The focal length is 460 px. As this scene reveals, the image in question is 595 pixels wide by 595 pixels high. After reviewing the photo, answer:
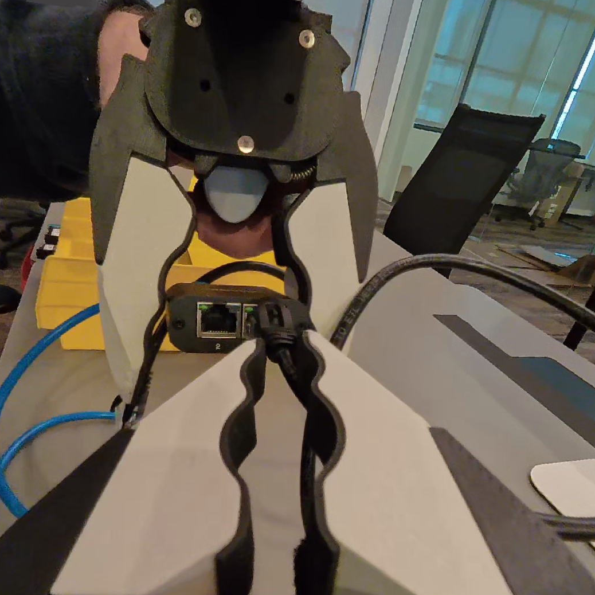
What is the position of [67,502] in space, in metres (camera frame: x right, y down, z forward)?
(-0.039, 0.035, 0.070)

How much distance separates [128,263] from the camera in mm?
176

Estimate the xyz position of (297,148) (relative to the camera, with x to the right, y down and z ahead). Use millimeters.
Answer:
(-1, -52, 187)

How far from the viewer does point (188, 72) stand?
178mm

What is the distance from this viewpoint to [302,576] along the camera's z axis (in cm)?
26.2

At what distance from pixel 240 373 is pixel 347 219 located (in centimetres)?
10.4

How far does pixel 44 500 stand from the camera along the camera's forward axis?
7.1 cm

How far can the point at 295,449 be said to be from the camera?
0.382m

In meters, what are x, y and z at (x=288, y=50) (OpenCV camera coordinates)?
(-0.005, -0.085, 0.187)

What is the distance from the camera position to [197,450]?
0.273ft

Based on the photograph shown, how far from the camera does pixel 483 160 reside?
1373 mm

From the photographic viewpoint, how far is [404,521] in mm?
70

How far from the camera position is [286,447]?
1.254 feet
